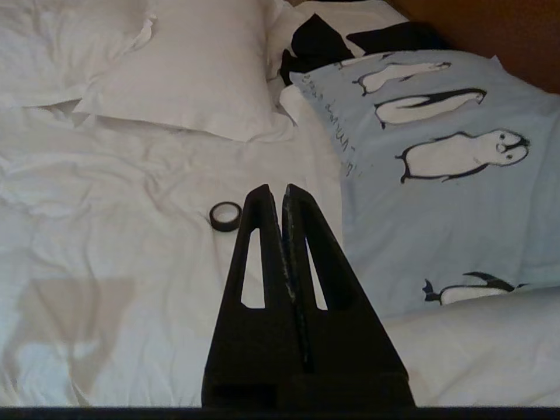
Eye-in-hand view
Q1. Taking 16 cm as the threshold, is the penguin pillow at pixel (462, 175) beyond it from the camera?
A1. Yes

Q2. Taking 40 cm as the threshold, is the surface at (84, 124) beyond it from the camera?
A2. Yes

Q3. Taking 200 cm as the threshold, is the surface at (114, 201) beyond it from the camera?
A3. No

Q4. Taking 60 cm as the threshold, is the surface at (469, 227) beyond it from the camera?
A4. No

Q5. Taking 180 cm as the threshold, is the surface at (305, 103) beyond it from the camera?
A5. No

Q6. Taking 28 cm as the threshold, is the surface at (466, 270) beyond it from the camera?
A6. Yes

